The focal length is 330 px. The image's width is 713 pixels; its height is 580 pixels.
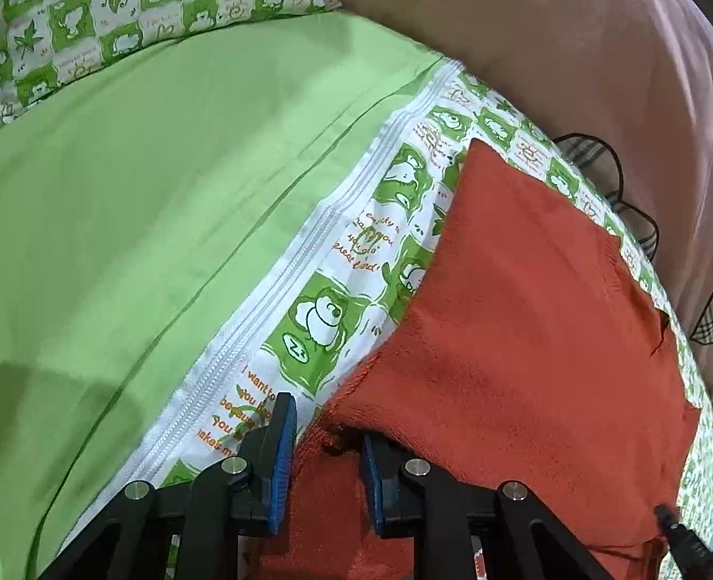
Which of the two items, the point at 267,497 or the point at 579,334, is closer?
the point at 267,497

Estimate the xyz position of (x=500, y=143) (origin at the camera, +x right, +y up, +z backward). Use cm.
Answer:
(12.6, 12.8, -24.4)

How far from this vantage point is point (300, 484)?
0.320ft

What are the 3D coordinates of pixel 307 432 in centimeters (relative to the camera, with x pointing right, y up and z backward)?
(-1.7, -5.1, -10.7)

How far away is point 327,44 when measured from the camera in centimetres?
23.4

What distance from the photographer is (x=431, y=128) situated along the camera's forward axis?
206mm

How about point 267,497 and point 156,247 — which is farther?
point 156,247

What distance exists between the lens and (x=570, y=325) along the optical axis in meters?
0.175

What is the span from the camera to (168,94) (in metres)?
0.158

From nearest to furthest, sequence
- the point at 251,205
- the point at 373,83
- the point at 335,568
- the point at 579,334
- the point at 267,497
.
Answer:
the point at 267,497 < the point at 335,568 < the point at 251,205 < the point at 579,334 < the point at 373,83

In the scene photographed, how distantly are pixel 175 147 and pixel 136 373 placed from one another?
0.118 m

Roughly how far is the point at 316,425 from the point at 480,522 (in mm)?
66

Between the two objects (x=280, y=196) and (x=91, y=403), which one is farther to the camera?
(x=280, y=196)

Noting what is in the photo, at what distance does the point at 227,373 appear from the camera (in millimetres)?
111

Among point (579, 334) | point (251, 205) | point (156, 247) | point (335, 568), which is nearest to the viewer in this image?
point (335, 568)

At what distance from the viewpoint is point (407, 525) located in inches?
2.40

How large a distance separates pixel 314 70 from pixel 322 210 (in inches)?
5.44

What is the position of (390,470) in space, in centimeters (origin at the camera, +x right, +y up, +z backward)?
(1.0, -4.7, -7.7)

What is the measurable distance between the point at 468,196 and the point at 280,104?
0.418 ft

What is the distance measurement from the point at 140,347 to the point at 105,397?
0.024 meters

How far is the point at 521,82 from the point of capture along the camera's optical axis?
0.258 m

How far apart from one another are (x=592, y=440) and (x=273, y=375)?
19.4 cm

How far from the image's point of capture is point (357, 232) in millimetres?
156
